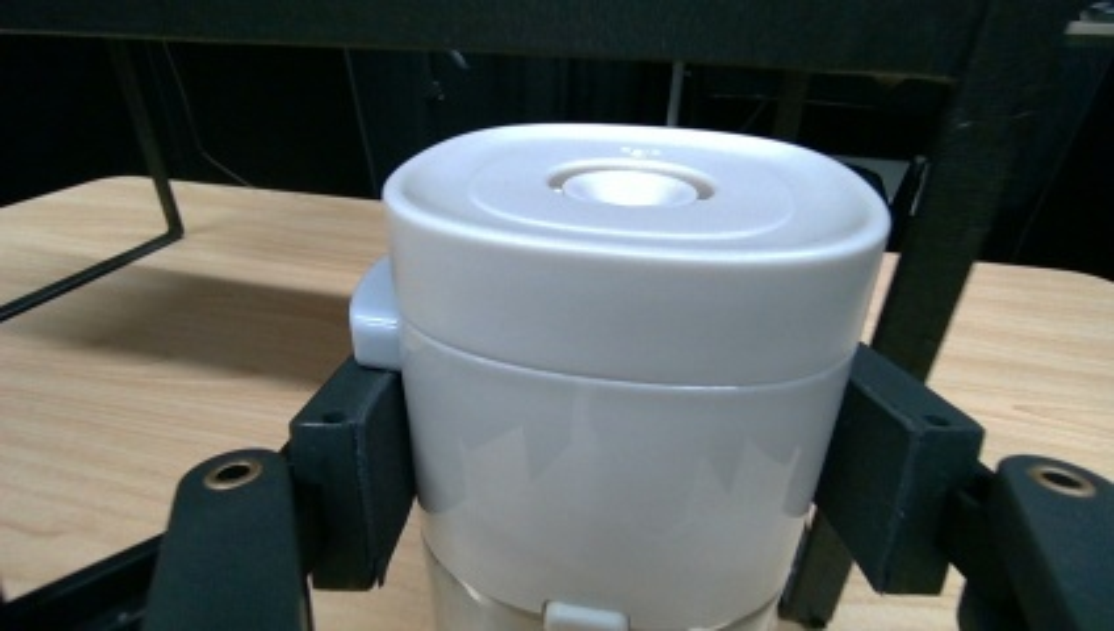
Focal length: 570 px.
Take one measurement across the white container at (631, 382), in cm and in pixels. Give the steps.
Actual span ≈ 5.6 cm
Opposite edges: (403, 377), (847, 377)
Apparent span = 847 - 403 = 444 px
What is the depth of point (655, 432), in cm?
6.2
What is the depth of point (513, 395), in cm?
6.4
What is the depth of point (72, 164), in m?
1.11
